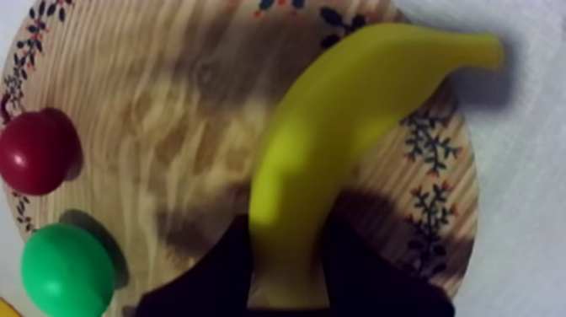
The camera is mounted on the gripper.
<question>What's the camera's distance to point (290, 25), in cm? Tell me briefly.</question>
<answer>Looks like 13.2 cm.</answer>
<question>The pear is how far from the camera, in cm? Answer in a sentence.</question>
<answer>I don't see the pear anywhere in the frame.</answer>
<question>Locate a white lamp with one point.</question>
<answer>I can't tell, because I don't see any white lamp.</answer>
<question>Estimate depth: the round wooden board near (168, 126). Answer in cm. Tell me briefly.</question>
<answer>About 16.3 cm from the camera.</answer>
